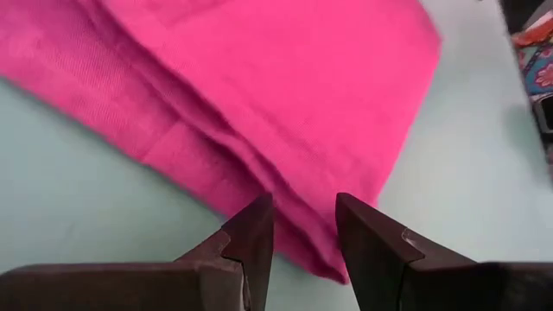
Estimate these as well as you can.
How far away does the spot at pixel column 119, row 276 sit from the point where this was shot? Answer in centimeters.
3.5 centimetres.

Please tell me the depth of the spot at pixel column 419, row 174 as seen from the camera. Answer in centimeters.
18.1 centimetres.

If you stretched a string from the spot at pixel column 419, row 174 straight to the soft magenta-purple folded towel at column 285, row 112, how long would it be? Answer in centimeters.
10.7 centimetres.

